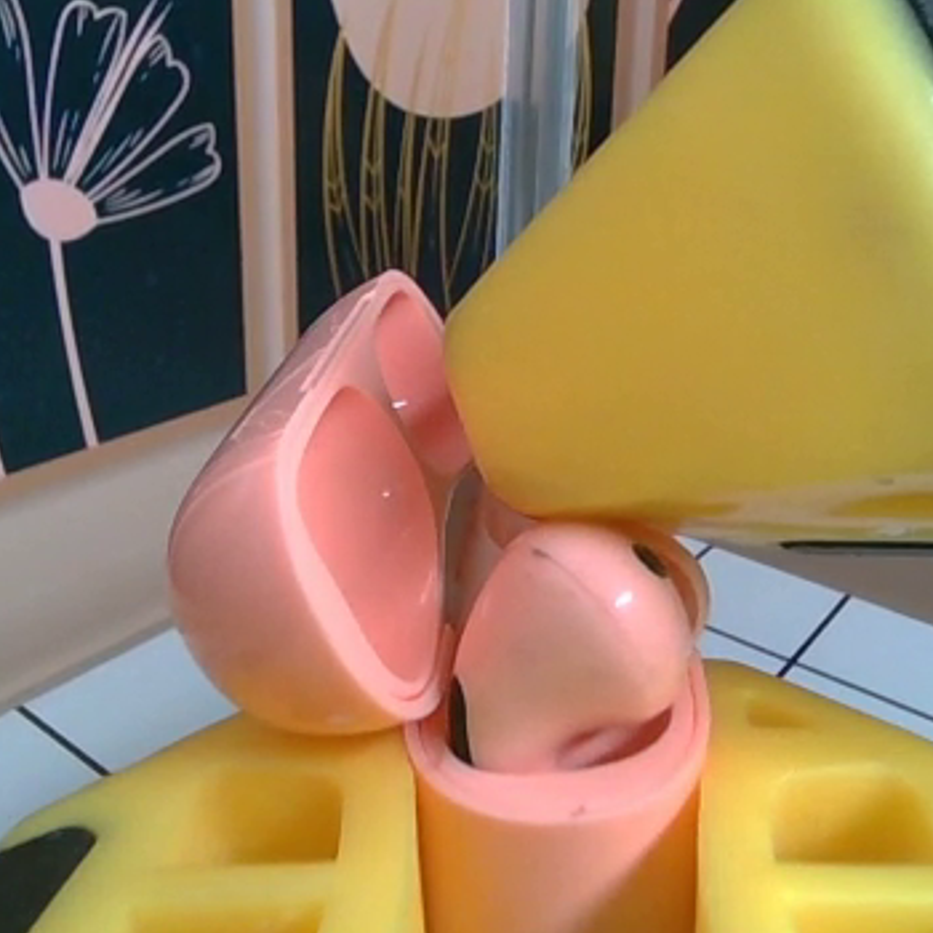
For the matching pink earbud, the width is 1.5 centimetres.
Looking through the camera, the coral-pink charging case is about 6.2 centimetres away.
